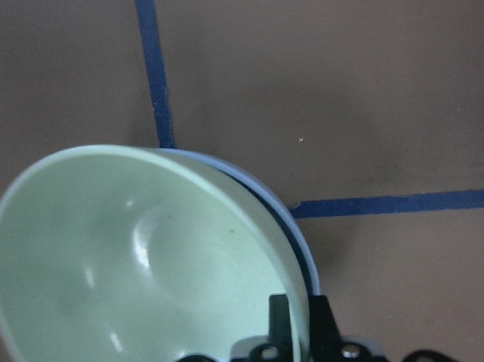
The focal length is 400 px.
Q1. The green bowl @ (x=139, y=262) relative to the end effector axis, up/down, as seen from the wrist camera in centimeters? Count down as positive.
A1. -0.7

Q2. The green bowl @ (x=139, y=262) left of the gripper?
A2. yes

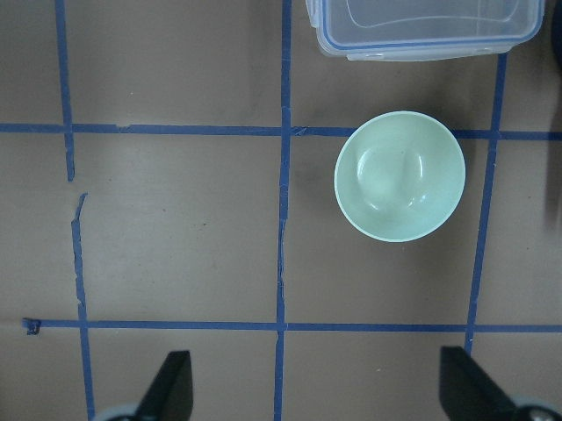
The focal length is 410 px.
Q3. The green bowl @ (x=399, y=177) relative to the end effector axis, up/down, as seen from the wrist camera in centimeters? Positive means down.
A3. -6.1

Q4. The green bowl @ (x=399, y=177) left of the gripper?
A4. no

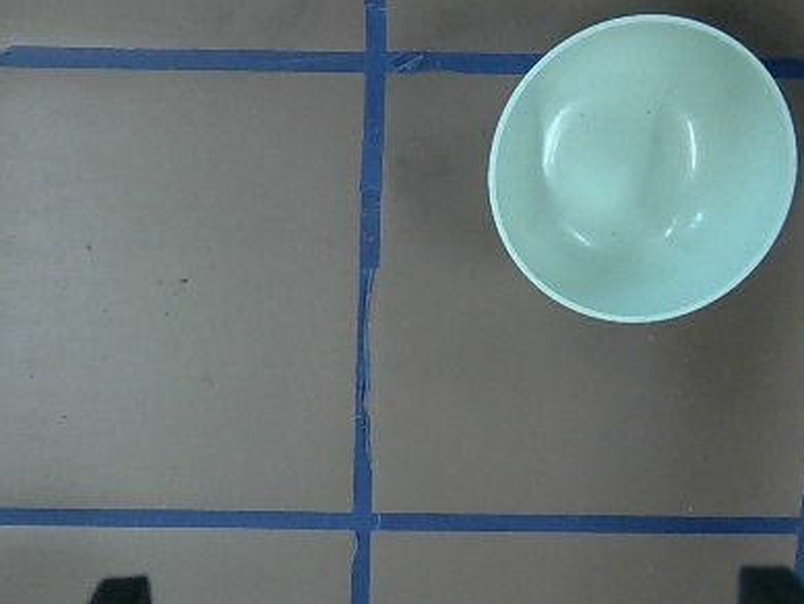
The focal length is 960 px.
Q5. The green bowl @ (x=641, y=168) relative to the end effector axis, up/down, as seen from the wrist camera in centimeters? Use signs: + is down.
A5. -6.1

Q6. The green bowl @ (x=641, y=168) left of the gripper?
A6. no

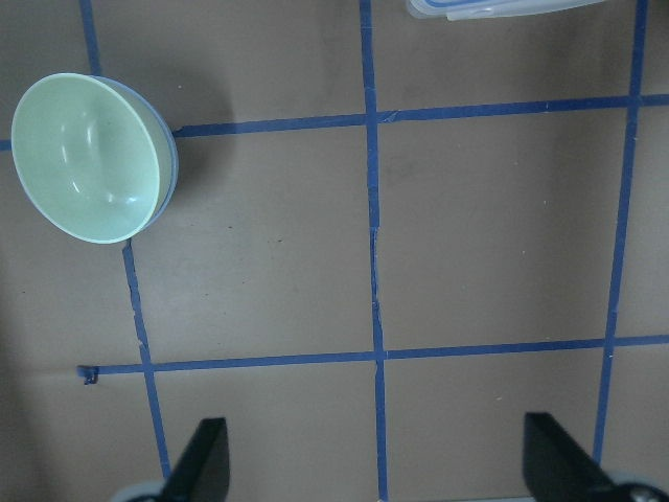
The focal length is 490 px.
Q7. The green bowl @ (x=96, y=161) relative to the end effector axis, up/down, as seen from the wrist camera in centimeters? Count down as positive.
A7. -10.7

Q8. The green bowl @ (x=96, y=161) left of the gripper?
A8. yes

